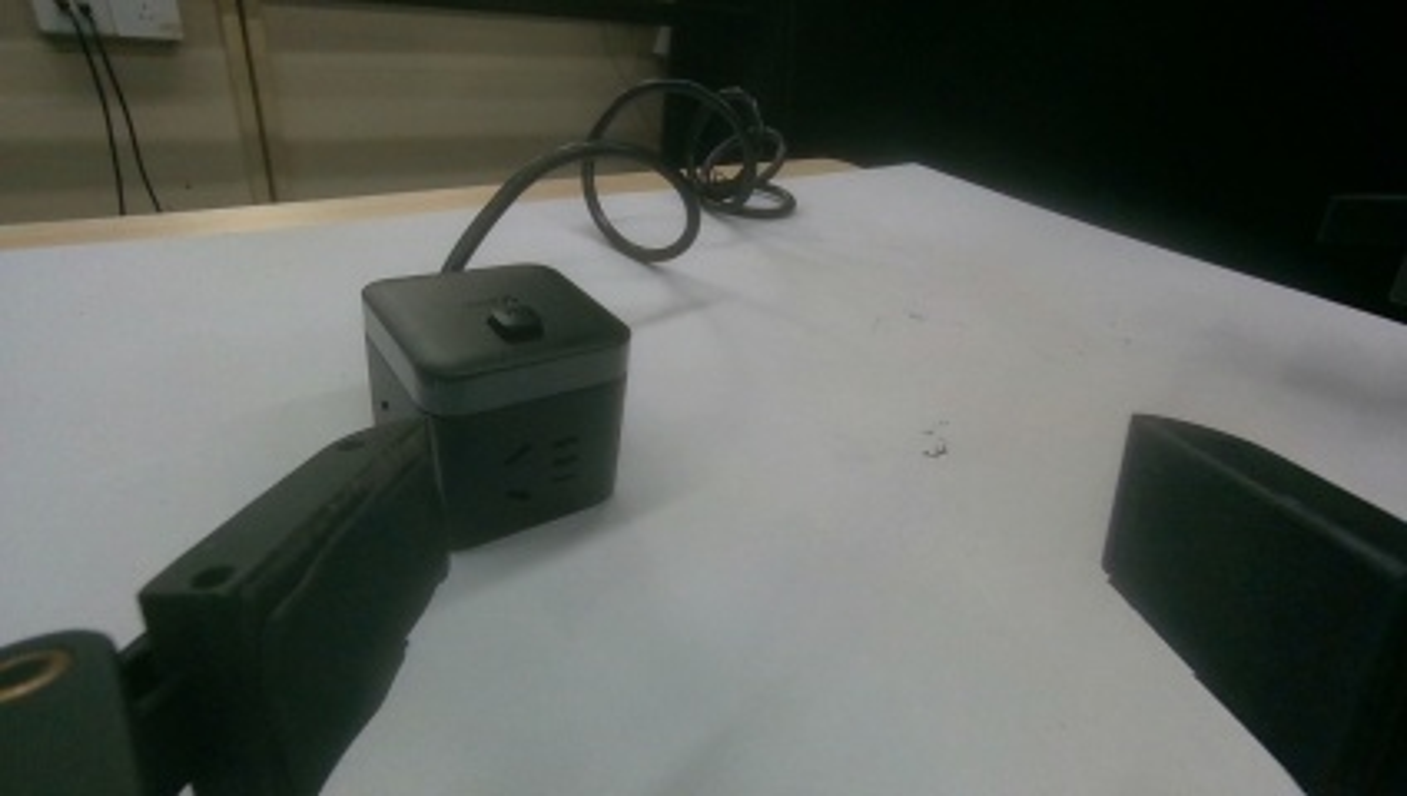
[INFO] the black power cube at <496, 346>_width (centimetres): 7
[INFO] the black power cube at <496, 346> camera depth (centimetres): 18
